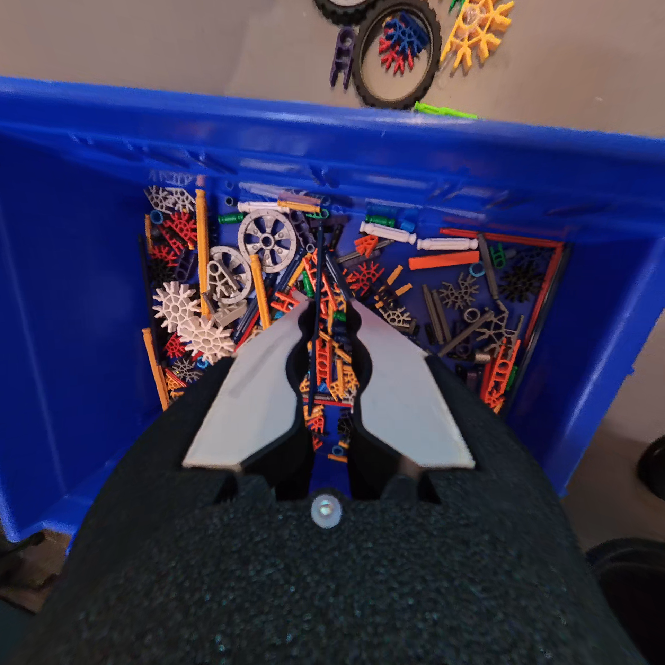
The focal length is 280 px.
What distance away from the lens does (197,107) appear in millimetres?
75

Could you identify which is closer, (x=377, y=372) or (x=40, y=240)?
(x=377, y=372)

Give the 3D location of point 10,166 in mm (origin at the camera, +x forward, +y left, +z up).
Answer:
(121, 140, 72)

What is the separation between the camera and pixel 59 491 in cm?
17.1

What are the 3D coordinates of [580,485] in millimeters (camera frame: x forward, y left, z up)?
(205, -182, -112)

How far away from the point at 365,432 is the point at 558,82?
0.196 meters

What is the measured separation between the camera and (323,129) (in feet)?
0.245

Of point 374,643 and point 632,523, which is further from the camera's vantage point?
point 632,523

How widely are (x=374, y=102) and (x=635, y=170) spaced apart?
125mm

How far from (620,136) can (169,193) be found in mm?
211

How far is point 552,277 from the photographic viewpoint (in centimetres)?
15.9

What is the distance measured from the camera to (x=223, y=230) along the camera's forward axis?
0.608ft

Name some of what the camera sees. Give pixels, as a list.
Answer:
- thin dark blue rod (317, 301)

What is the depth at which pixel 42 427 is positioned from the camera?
15.5 centimetres

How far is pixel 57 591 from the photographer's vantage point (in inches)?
1.77

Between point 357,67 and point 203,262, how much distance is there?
0.452ft

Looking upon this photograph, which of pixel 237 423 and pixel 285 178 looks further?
pixel 285 178

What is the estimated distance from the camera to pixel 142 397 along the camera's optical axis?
21.6 cm
